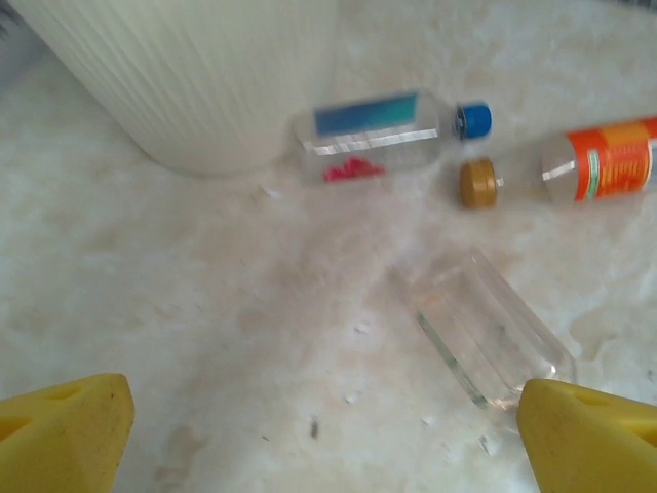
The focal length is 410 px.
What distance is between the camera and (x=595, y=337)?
287 mm

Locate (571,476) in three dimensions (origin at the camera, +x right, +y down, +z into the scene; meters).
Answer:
(0.048, 0.043, 0.076)

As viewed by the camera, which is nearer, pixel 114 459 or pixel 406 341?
pixel 114 459

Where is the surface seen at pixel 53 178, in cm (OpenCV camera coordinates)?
(-26.6, -7.1, 39.7)

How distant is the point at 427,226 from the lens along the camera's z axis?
0.34 meters

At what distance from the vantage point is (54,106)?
437 millimetres

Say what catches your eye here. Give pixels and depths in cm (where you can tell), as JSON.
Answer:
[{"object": "bench", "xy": [205, 308], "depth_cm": 32.6}, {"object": "clear plastic bottle", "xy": [493, 344]}]

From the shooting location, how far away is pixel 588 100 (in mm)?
374

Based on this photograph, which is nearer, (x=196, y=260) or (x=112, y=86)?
(x=112, y=86)

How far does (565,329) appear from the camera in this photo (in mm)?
291

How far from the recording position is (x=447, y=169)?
357 millimetres

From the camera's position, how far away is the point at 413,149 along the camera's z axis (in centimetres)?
33.1

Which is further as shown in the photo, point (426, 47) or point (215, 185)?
point (426, 47)

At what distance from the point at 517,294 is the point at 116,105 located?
13.17 inches

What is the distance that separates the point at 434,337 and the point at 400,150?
0.15 metres

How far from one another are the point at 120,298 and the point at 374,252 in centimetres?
21.5

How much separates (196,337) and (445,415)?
0.633ft

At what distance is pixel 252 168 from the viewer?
14.73 inches
